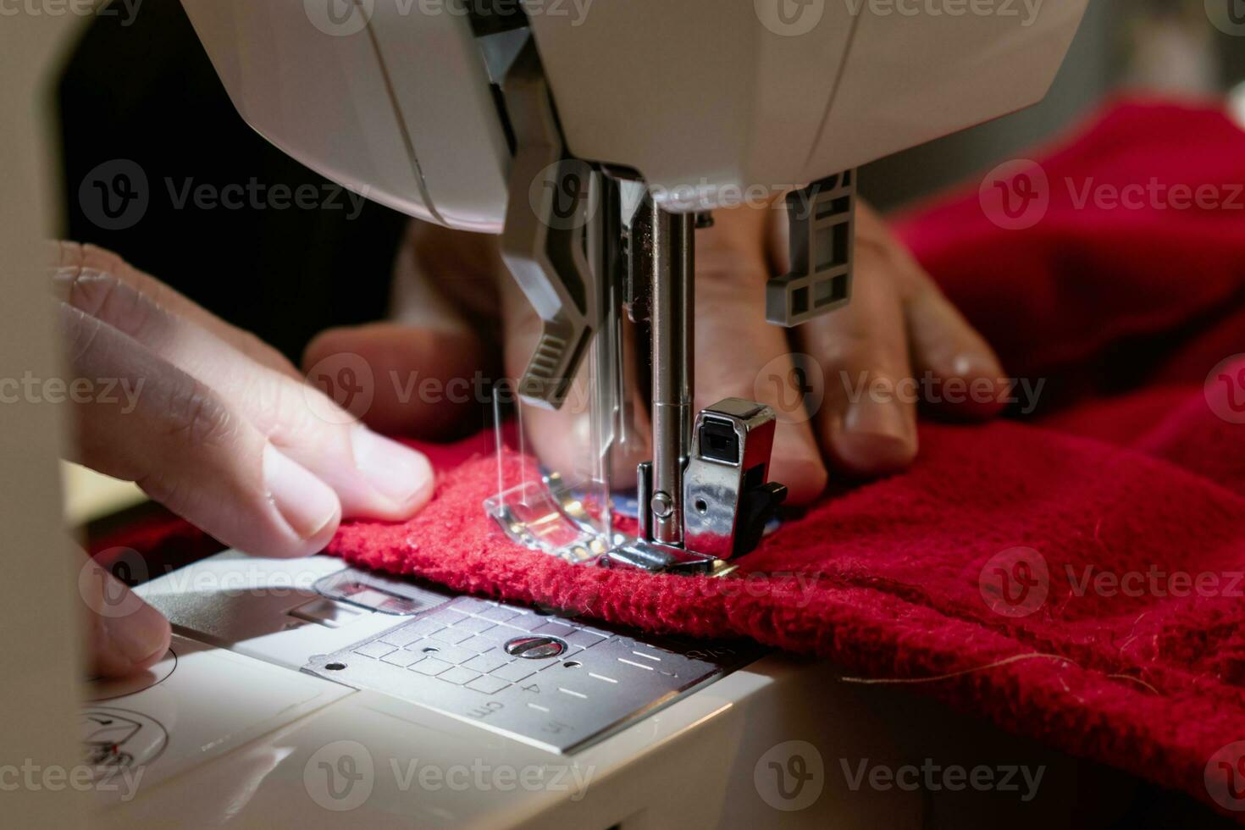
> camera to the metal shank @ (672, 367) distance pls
Approx. 27 centimeters.
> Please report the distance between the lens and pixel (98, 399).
Approx. 26 centimeters.
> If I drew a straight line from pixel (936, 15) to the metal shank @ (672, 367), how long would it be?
Approx. 7 centimeters.
